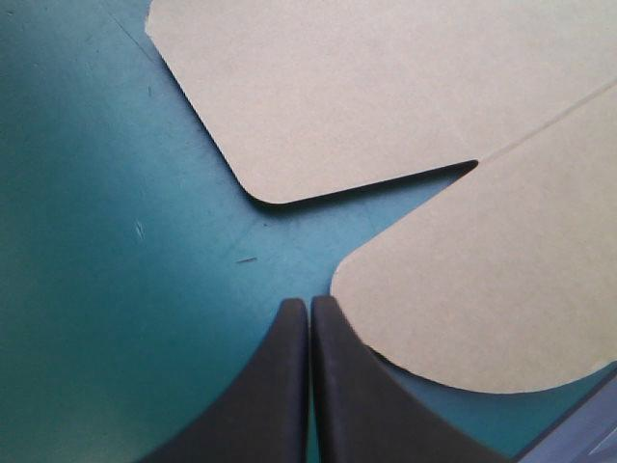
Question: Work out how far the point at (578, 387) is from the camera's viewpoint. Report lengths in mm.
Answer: Roughly 207 mm.

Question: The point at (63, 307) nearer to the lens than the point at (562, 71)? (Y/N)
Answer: Y

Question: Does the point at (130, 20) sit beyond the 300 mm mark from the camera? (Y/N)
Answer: N

